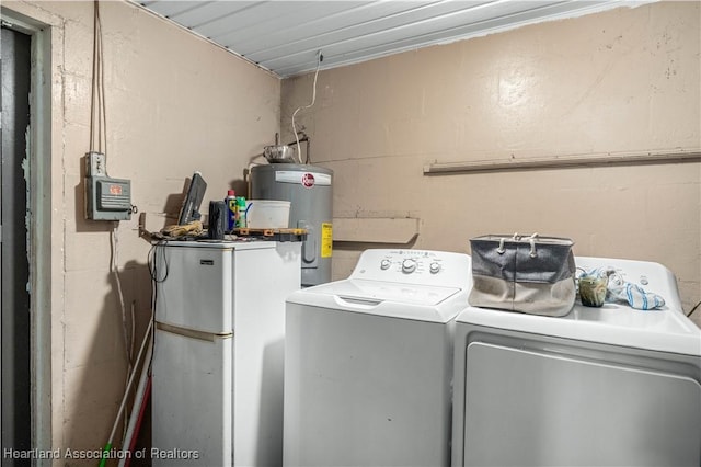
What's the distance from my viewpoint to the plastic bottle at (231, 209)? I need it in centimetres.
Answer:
210.7 centimetres
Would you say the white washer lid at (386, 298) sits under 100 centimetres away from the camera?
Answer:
No
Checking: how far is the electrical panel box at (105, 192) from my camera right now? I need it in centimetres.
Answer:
192.8 centimetres
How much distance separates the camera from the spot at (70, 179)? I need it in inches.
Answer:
74.4 inches
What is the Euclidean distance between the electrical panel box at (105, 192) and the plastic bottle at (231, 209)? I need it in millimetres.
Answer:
502 millimetres
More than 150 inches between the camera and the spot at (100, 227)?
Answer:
No
